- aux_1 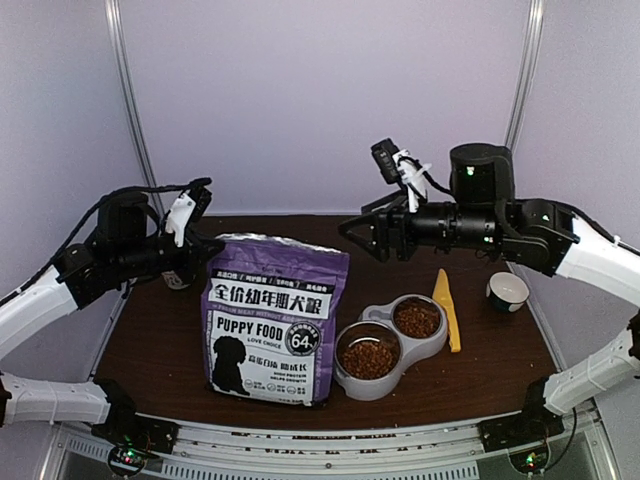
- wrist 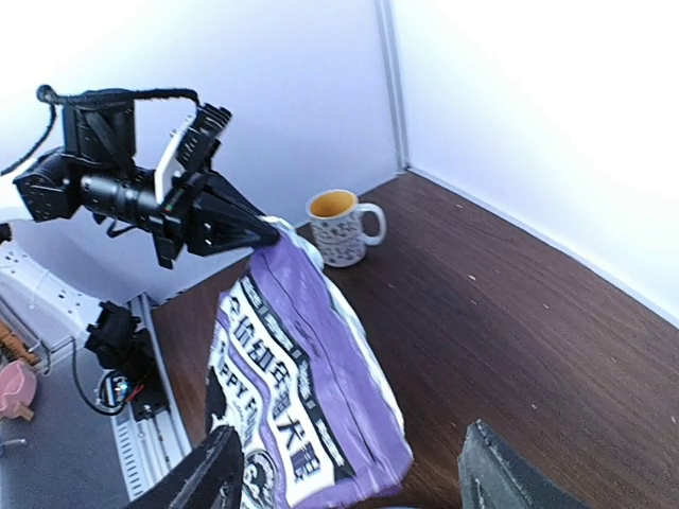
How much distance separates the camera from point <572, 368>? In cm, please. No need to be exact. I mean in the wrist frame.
43
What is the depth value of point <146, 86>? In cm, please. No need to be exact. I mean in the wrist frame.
52
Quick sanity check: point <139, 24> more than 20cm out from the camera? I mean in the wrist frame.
Yes
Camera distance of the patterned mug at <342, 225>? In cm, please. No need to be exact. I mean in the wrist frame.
60
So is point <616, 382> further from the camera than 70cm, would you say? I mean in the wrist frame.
No
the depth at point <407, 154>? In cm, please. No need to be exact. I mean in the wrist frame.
92
